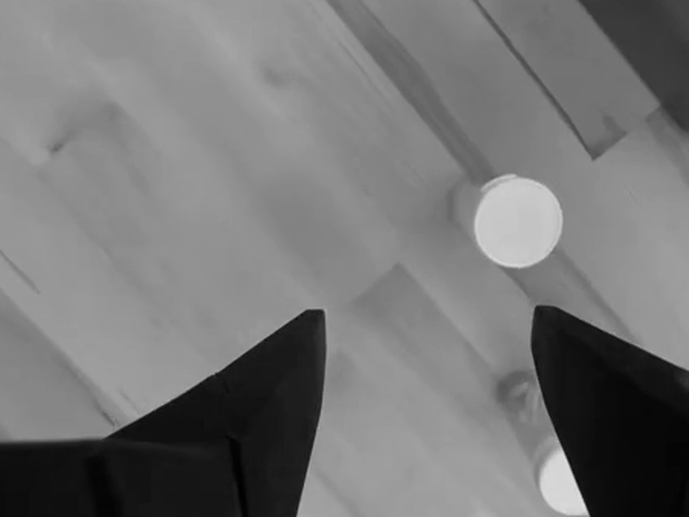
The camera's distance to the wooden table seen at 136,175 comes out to 21.0 centimetres.
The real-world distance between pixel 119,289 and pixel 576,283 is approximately 19.3 centimetres.
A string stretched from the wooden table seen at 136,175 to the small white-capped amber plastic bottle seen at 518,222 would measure 15.4 centimetres.
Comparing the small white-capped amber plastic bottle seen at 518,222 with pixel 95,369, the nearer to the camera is the small white-capped amber plastic bottle seen at 518,222.
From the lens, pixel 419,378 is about 21.5 centimetres away.
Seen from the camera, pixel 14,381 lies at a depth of 23.1 centimetres.
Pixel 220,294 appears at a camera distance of 21.6 centimetres.
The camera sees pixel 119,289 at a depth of 21.9 centimetres.
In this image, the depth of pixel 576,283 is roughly 20.1 centimetres.
